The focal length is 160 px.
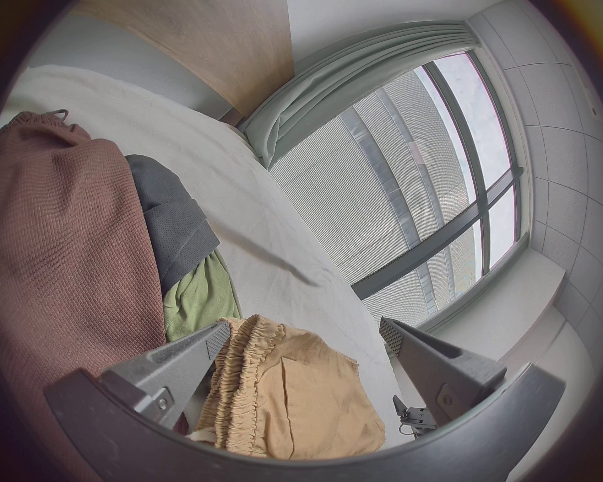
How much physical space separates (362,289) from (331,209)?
76.9cm

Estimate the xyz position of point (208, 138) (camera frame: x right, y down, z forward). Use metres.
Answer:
(-0.271, -0.303, 0.385)

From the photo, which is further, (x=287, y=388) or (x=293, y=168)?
(x=293, y=168)

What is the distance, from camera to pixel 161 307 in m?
0.095

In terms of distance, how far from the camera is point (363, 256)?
1287mm

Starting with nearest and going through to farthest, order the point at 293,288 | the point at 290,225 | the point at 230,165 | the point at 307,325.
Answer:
1. the point at 307,325
2. the point at 293,288
3. the point at 230,165
4. the point at 290,225

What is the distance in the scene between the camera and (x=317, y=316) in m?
0.401

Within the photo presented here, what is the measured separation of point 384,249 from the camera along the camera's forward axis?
4.161 feet

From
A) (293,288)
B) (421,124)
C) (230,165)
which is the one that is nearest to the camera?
(293,288)

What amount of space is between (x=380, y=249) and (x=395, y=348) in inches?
52.89

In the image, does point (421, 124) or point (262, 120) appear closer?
point (262, 120)

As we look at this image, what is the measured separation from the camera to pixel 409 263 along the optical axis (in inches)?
48.82

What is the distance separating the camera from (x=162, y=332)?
0.089 metres

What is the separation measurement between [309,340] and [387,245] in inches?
50.54

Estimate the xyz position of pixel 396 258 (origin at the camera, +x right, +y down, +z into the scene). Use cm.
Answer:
(85.5, 14.7, 132.0)

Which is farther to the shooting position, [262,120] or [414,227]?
[414,227]

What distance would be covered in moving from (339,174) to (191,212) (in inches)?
40.31

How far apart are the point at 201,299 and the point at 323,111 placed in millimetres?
1033

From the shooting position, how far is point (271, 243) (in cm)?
40.5

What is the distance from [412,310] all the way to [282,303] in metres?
1.790

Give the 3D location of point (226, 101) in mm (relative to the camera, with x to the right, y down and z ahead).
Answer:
(-350, -655, 566)

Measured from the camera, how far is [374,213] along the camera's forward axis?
44.69 inches

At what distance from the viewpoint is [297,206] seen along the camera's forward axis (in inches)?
43.06
